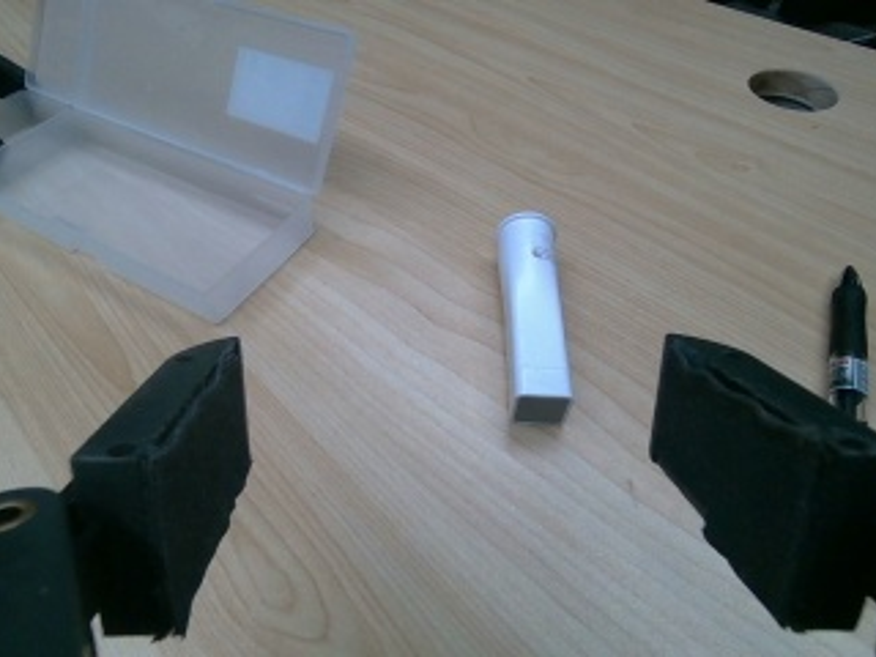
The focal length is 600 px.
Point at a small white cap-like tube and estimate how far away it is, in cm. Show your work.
Location: (532, 321)
Opposite edges: (505, 320), (563, 315)
Span in the image = sqrt((563 - 505)**2 + (320 - 315)**2) = 58 px
Real span ~ 2.1 cm
Distance from the camera = focal length * real span / span in the image = 600 * 2.1 / 58 = 21.7 cm
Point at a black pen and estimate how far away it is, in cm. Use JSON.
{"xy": [847, 335], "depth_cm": 22.3}
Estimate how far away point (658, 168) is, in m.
0.305
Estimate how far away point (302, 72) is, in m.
0.263
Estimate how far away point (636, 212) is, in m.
0.283
